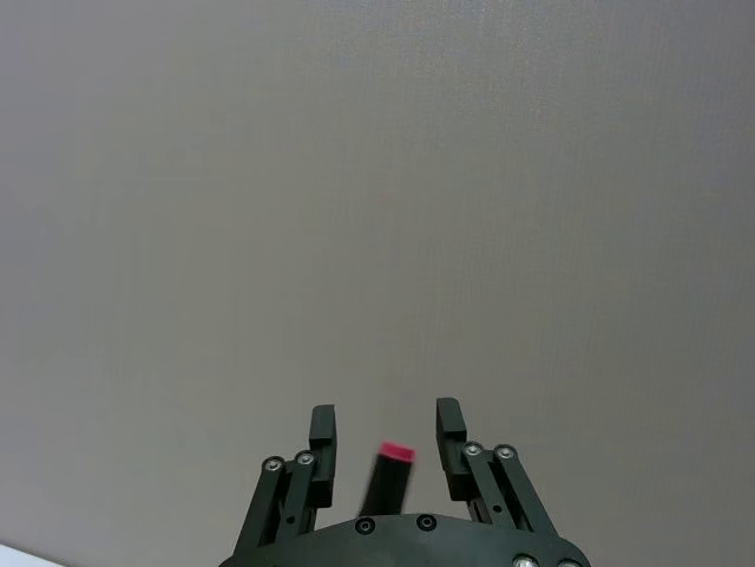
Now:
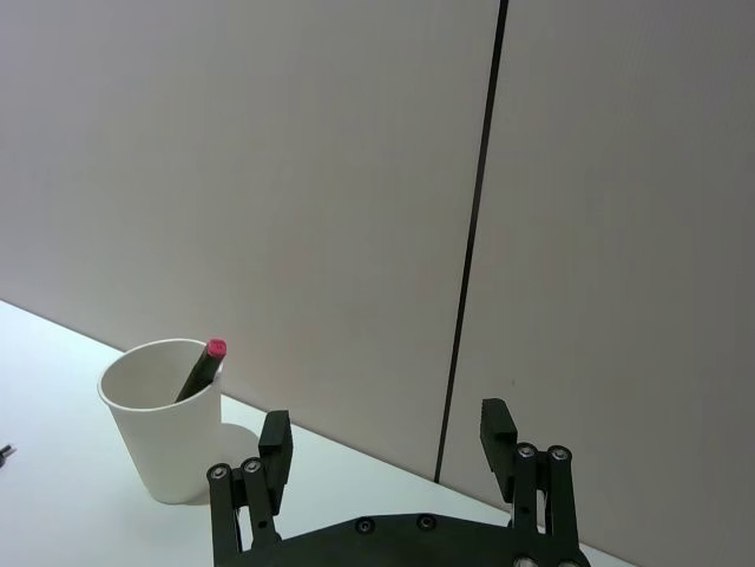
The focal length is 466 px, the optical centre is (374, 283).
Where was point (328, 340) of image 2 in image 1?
[595, 534]
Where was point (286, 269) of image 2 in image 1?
[522, 398]
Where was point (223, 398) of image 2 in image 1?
out of view
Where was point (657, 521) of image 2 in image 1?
out of view
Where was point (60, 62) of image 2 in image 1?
[123, 63]
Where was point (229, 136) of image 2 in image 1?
[448, 167]
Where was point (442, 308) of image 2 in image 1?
out of view
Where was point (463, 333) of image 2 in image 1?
out of view
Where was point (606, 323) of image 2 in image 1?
out of view
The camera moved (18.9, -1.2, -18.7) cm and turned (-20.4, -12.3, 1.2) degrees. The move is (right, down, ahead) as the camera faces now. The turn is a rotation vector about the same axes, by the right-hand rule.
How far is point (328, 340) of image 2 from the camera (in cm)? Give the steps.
In image 1: (595, 534)
Lens distortion: small
Corrected for the turn = (595, 534) rotated by (20.4, 12.3, -1.2) degrees = (700, 360)
Shift in x = 700 - 328 = 372 px
Pixels from centre = 700 - 374 = 326 px
Depth = (focal length * move right - pixels from centre * move ahead) / shift = (466 * 18.9 - 326 * (-18.7)) / 372 = (8807.4 - (-6096.2)) / 372 = 14903.6 / 372 = 40.1 cm
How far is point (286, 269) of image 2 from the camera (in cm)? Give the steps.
In image 1: (522, 398)
Lens distortion: small
Corrected for the turn = (522, 398) rotated by (20.4, 12.3, -1.2) degrees = (639, 227)
Shift in x = 639 - 286 = 353 px
Pixels from centre = 639 - 374 = 265 px
Depth = (focal length * move right - pixels from centre * move ahead) / shift = (466 * 18.9 - 265 * (-18.7)) / 353 = (8807.4 - (-4955.5)) / 353 = 13762.9 / 353 = 39.0 cm
